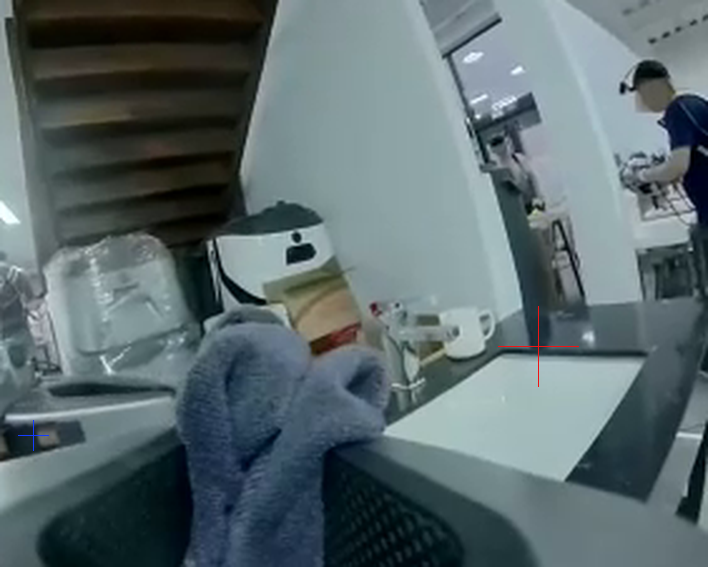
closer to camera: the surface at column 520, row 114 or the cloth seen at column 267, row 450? the cloth seen at column 267, row 450
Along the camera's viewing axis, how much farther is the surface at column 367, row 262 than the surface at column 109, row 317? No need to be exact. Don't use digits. fifty-three centimetres
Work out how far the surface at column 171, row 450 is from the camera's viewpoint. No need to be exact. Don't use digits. eight centimetres
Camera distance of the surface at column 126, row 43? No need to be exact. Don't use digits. one hundred thirty-seven centimetres
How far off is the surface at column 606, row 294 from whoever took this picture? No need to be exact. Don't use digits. one hundred eighty-four centimetres
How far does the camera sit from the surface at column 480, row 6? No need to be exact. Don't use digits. six hundred five centimetres
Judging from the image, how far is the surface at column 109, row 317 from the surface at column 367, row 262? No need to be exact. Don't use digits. one hundred fifteen centimetres
